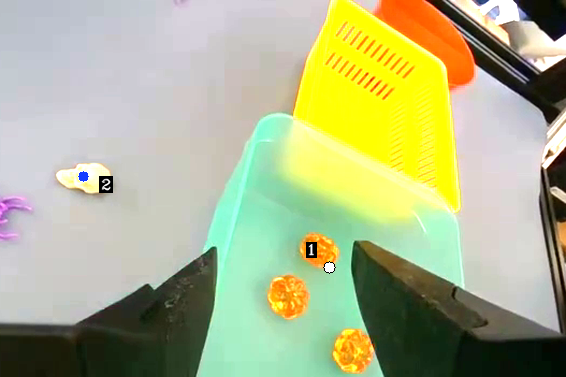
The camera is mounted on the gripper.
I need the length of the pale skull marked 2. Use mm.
26
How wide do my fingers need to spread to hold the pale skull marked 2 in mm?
14
